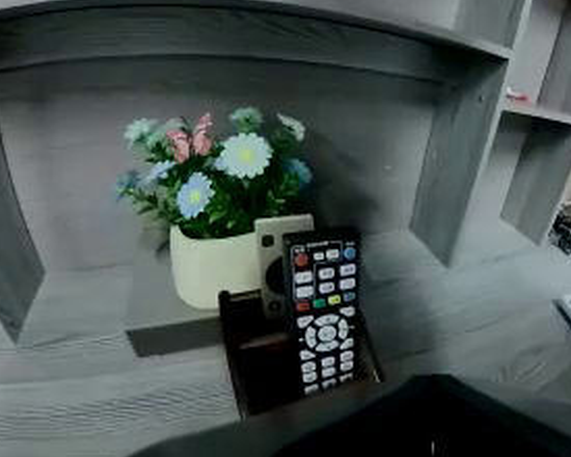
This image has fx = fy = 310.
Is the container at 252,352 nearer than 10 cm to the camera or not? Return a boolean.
False
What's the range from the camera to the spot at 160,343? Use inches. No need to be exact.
14 in, roughly.
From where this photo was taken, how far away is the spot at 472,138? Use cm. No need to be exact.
I'd say 37 cm.
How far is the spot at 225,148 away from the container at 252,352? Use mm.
About 149 mm, straight-line.
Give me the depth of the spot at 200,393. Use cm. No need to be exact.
32 cm.
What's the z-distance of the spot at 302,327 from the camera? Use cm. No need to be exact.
Around 21 cm.
